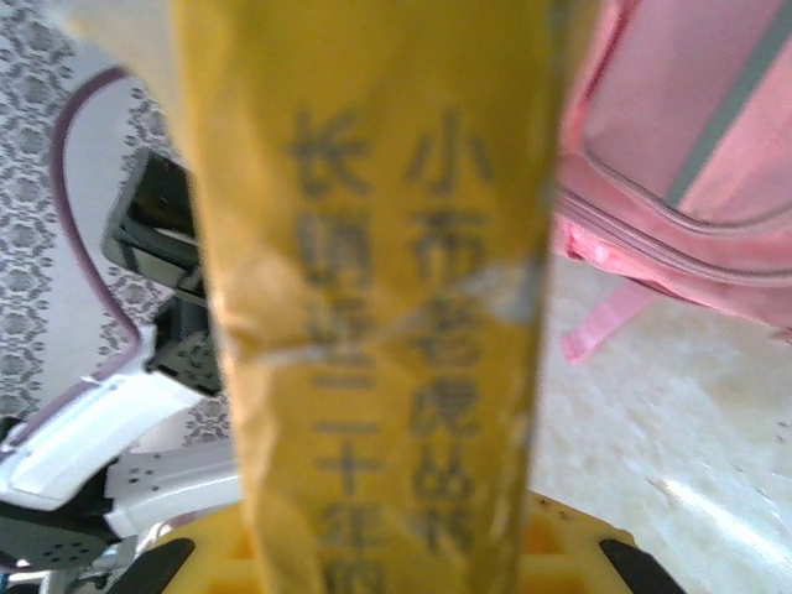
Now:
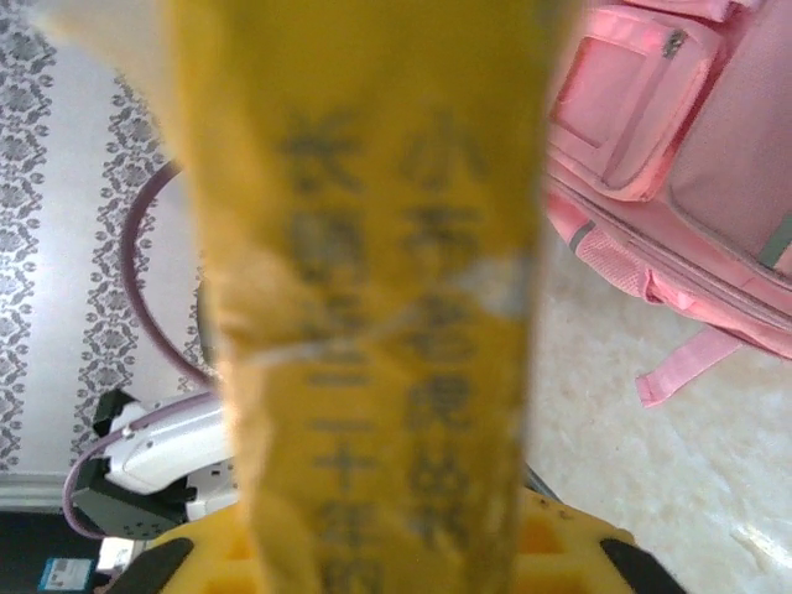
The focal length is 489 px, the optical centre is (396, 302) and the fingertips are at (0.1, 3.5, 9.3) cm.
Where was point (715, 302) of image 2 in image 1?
[628, 251]
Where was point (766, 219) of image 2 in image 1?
[671, 162]
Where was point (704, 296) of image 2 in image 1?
[618, 245]
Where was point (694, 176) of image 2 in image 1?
[606, 125]
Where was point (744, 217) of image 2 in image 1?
[651, 162]
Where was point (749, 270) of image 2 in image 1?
[657, 214]
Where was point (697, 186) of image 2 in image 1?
[608, 134]
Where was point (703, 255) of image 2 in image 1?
[616, 204]
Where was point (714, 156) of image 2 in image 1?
[623, 103]
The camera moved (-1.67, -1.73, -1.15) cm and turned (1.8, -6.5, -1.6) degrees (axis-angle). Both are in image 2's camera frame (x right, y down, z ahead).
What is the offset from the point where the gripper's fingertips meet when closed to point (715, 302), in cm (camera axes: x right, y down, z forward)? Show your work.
In image 1: (628, 251)
Lens distortion: small
Corrected for the turn = (628, 251) rotated by (-1.8, 6.5, 1.6) degrees = (701, 271)
Shift in y = 271 - 302 = -31 px
Pixels from centre = 271 - 302 = -31 px
Depth = (focal length * move down - pixels from centre * move ahead) / shift = (489 * (-1.73) - (-31) * (-1.15)) / (-31) = (-845.97 - 35.65) / (-31) = -881.62 / (-31) = 28.4 cm
Right of the camera: about 18.8 cm
Down from the camera: about 0.0 cm
Offset = (right, down, depth) - fingertips = (18.8, 0.0, 28.4) - (0.1, 3.5, 9.3) = (18.7, -3.5, 19.1) cm
Would the fingertips close on that exact spot? no
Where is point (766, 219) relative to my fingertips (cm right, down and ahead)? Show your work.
In image 1: (671, 162)
Lens distortion: small
Corrected for the turn = (671, 162) rotated by (-1.8, 6.5, 1.6) degrees = (750, 178)
Shift in y = 178 - 219 = -41 px
Pixels from centre = 178 - 302 = -124 px
Depth = (focal length * move down - pixels from centre * move ahead) / shift = (489 * (-1.73) - (-124) * (-1.15)) / (-41) = (-845.97 - 142.6) / (-41) = -988.57 / (-41) = 24.1 cm
Right of the camera: about 18.5 cm
Down from the camera: about -4.1 cm
Offset = (right, down, depth) - fingertips = (18.5, -4.1, 24.1) - (0.1, 3.5, 9.3) = (18.4, -7.6, 14.8) cm
Would the fingertips close on that exact spot? no
